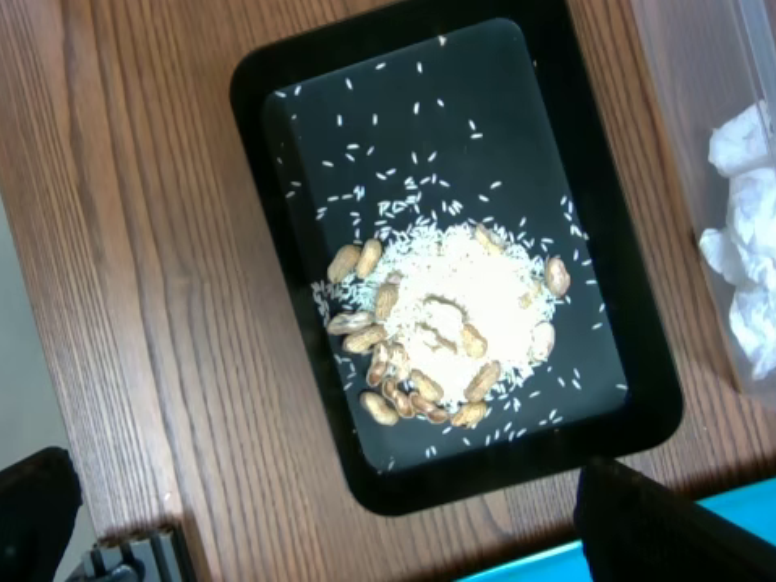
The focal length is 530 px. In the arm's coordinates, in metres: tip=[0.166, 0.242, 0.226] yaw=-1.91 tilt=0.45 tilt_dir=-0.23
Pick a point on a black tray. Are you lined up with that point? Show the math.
Black tray: pixel (509, 36)
Going straight down, the gripper lands at: (345, 342)
Offset right in the image: about 0.098 m
Offset up in the image: about 0.186 m
Image right, in the arm's axes = (cos(yaw), sin(yaw)) = (cos(-1.91), sin(-1.91)) = (-0.333, -0.943)
Image up, in the arm's axes = (-sin(yaw), cos(yaw)) = (0.943, -0.333)
Move = offset right * image right + offset up * image up = 0.098 * (-0.333, -0.943) + 0.186 * (0.943, -0.333) = (0.143, -0.154) m
New position = tip + move = (0.166, 0.242) + (0.143, -0.154) = (0.309, 0.088) m
Distance to move = sqrt(0.143^2 + (-0.154)^2) = 0.210 m
Lined up (within 0.02 m)? 0.210 >= 0.02, so no
